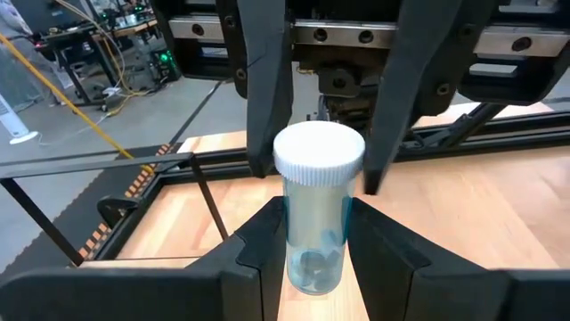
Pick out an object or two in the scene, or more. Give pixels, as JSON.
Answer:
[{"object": "clear bottle", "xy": [317, 222]}]

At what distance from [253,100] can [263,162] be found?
0.062ft

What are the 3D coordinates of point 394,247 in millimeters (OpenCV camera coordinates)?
(25, 20, 67)

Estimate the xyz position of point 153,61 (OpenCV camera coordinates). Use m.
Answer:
(-1.904, -1.456, 4.082)

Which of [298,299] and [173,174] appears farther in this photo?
[173,174]

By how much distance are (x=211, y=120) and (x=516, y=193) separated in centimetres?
273.9

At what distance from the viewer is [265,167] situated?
0.084 metres

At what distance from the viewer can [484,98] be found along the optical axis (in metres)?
0.130

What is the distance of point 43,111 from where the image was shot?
4102 mm

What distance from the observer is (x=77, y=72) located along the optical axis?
3.663m

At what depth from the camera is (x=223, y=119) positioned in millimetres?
2828

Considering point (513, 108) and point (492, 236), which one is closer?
point (492, 236)

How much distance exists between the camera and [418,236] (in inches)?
2.88

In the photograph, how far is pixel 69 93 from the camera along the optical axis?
3747 mm

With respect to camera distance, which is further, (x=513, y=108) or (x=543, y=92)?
(x=513, y=108)

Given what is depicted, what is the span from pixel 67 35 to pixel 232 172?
4048 millimetres

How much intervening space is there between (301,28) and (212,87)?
3.825 metres

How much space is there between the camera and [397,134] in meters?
0.075
